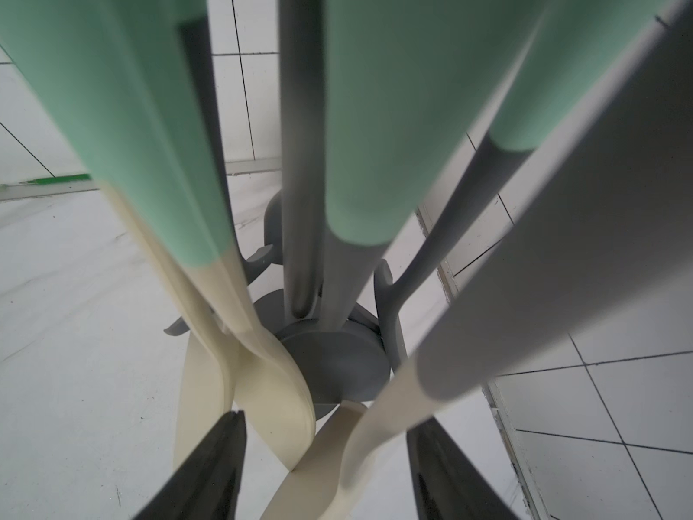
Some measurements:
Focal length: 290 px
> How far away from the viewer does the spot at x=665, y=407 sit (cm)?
22.8 centimeters
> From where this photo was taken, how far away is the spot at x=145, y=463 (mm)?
261 millimeters
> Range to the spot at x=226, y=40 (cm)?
29.2 centimeters
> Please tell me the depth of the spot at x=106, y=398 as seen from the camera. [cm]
27.4 centimeters
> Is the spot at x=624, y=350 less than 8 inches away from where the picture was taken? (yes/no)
No
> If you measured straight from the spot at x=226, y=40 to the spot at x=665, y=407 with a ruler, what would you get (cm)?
47.5 centimeters
